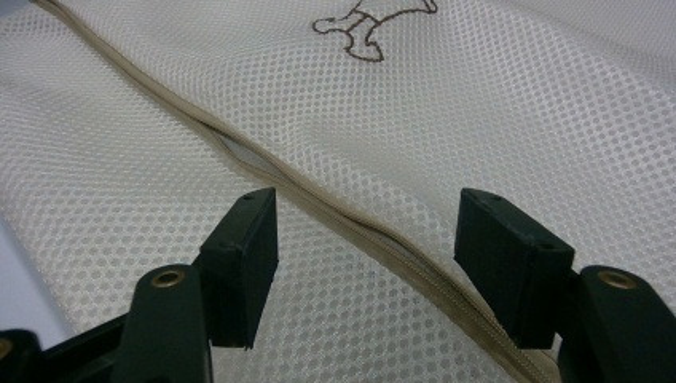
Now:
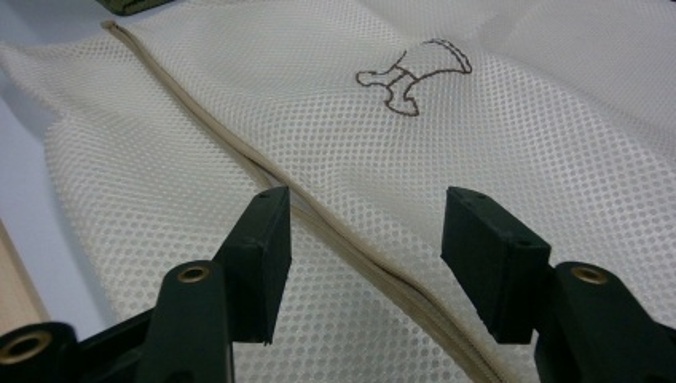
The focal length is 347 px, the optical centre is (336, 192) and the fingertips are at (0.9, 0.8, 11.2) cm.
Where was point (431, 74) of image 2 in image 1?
[393, 15]
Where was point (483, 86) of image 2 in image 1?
[451, 25]
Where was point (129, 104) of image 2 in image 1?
[65, 78]
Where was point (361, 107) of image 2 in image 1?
[319, 56]
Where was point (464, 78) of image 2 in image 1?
[430, 18]
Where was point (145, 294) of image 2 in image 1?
[89, 274]
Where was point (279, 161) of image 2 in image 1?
[235, 122]
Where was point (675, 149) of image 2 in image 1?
[669, 74]
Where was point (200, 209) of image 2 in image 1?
[149, 179]
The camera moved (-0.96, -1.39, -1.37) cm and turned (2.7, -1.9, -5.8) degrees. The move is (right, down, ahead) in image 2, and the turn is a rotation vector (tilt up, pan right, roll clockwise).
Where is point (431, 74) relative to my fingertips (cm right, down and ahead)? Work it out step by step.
Same point in image 1: (393, 15)
Lens distortion: small
Without the rotation = (393, 15) rotated by (-2.7, 1.9, 5.8) degrees = (420, 41)
Shift in y = 41 - 74 = -33 px
Pixels from centre = 41 - 192 = -151 px
Depth = (focal length * move down - pixels from centre * move ahead) / shift = (347 * (-1.39) - (-151) * (-1.37)) / (-33) = (-482.33 - 206.87) / (-33) = -689.2 / (-33) = 20.9 cm
Right of the camera = (x - centre x) * depth / focal length = (431 - 336) * 20.9 / 347 = 5.7 cm
Down from the camera = (y - centre y) * depth / focal length = (74 - 192) * 20.9 / 347 = -7.1 cm
Offset = (right, down, depth) - fingertips = (5.7, -7.1, 20.9) - (0.9, 0.8, 11.2) = (4.8, -7.9, 9.7) cm
Between the fingers? no
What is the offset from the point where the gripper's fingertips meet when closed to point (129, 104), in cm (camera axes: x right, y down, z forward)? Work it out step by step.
Same point in image 1: (65, 78)
Lens distortion: small
Without the rotation = (65, 78) rotated by (-2.7, 1.9, 5.8) degrees = (99, 73)
Shift in y = 73 - 104 = -31 px
Pixels from centre = 73 - 192 = -119 px
Depth = (focal length * move down - pixels from centre * move ahead) / shift = (347 * (-1.39) - (-119) * (-1.37)) / (-31) = (-482.33 - 163.03) / (-31) = -645.36 / (-31) = 20.8 cm
Right of the camera = (x - centre x) * depth / focal length = (129 - 336) * 20.8 / 347 = -12.4 cm
Down from the camera = (y - centre y) * depth / focal length = (104 - 192) * 20.8 / 347 = -5.3 cm
Offset = (right, down, depth) - fingertips = (-12.4, -5.3, 20.8) - (0.9, 0.8, 11.2) = (-13.3, -6.1, 9.6) cm
Between the fingers? no
